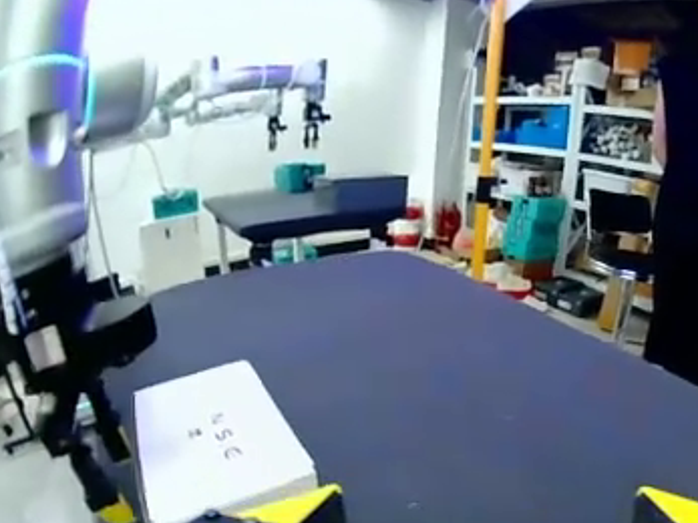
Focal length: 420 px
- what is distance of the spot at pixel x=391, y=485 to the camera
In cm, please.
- ~32.3 centimeters
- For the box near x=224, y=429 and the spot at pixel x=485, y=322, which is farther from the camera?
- the spot at pixel x=485, y=322
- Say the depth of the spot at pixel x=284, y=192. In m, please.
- ~2.413 meters
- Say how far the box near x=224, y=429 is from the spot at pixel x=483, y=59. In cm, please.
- ~388.6 centimeters
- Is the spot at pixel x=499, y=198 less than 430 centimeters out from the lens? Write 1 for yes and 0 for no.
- 1
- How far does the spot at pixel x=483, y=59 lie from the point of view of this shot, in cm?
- ~343.1 centimeters
